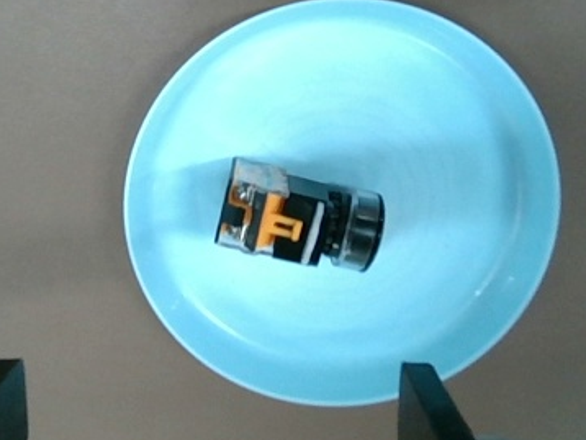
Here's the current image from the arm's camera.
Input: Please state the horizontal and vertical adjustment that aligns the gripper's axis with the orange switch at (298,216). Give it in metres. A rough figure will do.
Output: It's 0.03 m to the right and 0.03 m up in the gripper's frame.
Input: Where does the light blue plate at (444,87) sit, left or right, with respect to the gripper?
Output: That's right.
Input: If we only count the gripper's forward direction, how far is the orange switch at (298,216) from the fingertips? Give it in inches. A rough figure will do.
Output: 4 in from the fingertips.
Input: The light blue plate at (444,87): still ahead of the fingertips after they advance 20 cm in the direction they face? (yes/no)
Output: No.
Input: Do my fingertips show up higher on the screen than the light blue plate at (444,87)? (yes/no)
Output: No.
